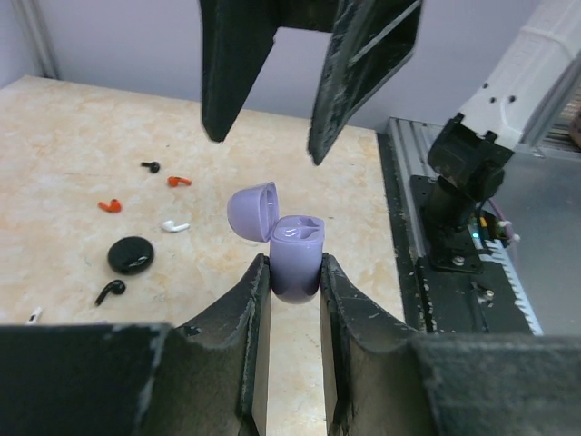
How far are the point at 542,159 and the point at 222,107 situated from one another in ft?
2.53

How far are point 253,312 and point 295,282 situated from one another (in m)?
0.04

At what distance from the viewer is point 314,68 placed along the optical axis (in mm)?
689

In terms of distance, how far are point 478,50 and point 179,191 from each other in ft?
1.94

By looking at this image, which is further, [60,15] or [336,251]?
[60,15]

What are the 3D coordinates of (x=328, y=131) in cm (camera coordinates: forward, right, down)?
(13.0, 1.2, -3.2)

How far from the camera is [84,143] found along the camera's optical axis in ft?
1.82

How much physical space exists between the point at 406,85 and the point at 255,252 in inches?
19.32

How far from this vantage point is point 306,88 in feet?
2.35

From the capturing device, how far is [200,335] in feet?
0.24

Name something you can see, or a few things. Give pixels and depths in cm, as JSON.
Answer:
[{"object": "charging case", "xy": [295, 259], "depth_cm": 12.7}, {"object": "wireless bluetooth earbuds", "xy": [110, 205], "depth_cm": 45.3}]

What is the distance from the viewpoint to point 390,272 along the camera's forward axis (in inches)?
17.36

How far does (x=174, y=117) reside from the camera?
0.65 metres

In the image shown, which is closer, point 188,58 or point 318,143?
point 318,143

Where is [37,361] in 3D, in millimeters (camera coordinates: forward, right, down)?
(34, -25, 14)

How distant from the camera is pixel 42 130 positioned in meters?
0.57

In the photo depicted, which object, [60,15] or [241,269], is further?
[60,15]

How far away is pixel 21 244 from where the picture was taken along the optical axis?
0.40 metres
